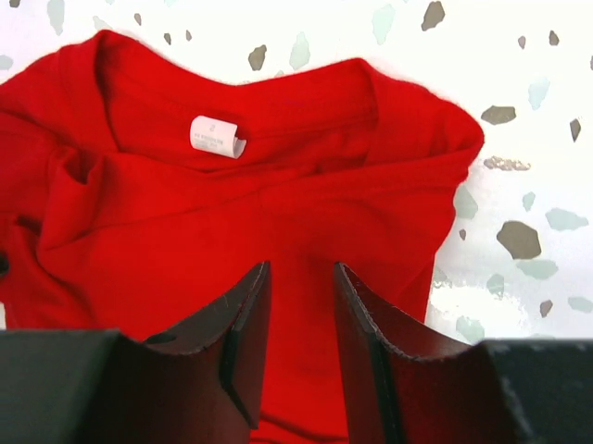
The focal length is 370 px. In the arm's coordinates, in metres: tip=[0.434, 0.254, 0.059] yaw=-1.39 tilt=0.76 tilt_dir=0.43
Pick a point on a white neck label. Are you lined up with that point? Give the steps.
White neck label: pixel (210, 134)
Spot straight below the gripper: (313, 257)
Error right in the picture: about -0.049 m
Error up in the picture: about 0.058 m
Picture right, in the arm's axes = (cos(yaw), sin(yaw)) = (cos(-1.39), sin(-1.39)) = (0.180, -0.984)
Picture up, in the arm's axes = (-sin(yaw), cos(yaw)) = (0.984, 0.180)
Move = error right * picture right + error up * picture up = -0.049 * (0.180, -0.984) + 0.058 * (0.984, 0.180) = (0.048, 0.059) m
Goal = tip + move = (0.434, 0.254) + (0.048, 0.059) = (0.482, 0.313) m
Length of the move = sqrt(0.048^2 + 0.059^2) = 0.076 m
Lined up (within 0.02 m)? 0.076 >= 0.02, so no
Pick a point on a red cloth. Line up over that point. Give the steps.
Red cloth: pixel (131, 227)
Spot straight below the gripper: (313, 257)
Error right in the picture: about -0.106 m
Error up in the picture: about 0.010 m
Picture right, in the arm's axes = (cos(yaw), sin(yaw)) = (cos(-1.39), sin(-1.39)) = (0.180, -0.984)
Picture up, in the arm's axes = (-sin(yaw), cos(yaw)) = (0.984, 0.180)
Move = error right * picture right + error up * picture up = -0.106 * (0.180, -0.984) + 0.010 * (0.984, 0.180) = (-0.009, 0.106) m
Goal = tip + move = (0.434, 0.254) + (-0.009, 0.106) = (0.425, 0.360) m
Length of the move = sqrt((-0.009)^2 + 0.106^2) = 0.106 m
Lined up already (within 0.02 m)? 0.106 >= 0.02, so no
